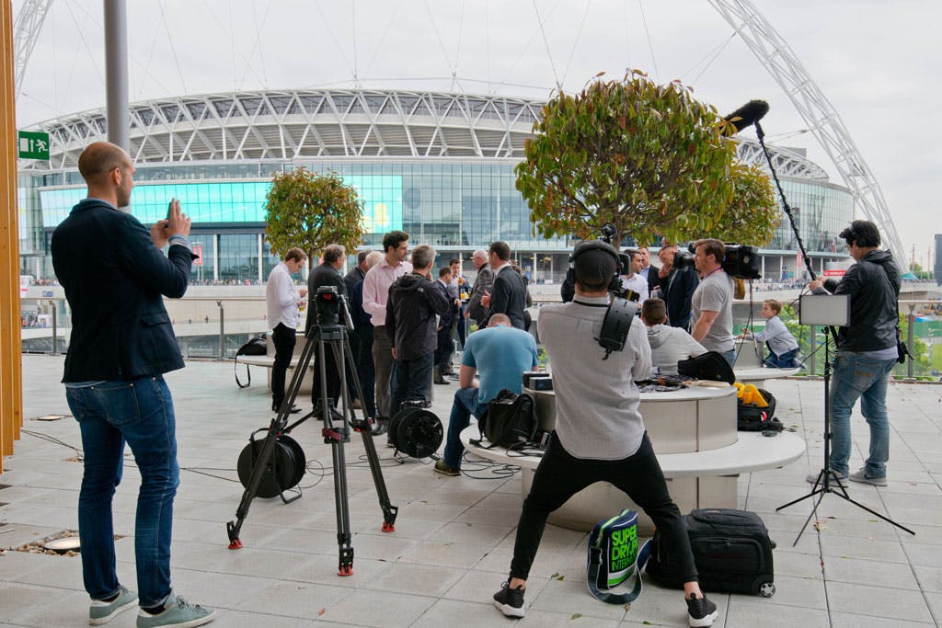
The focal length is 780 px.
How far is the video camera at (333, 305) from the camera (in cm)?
464.5
